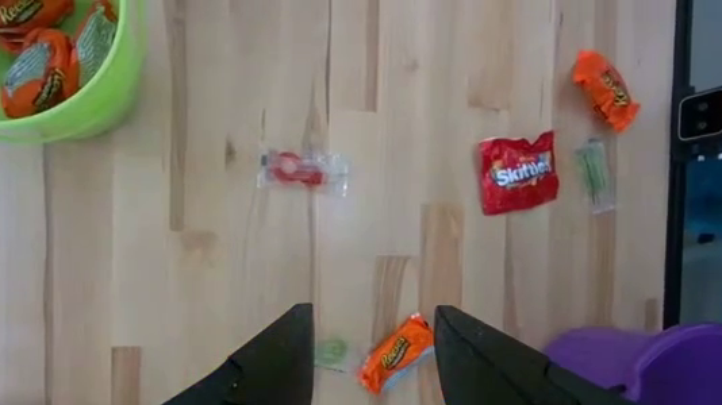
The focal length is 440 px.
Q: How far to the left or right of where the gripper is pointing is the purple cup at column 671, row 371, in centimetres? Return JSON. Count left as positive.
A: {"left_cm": -28.3}
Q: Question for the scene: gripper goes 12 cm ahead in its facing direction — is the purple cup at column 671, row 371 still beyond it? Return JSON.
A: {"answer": true}
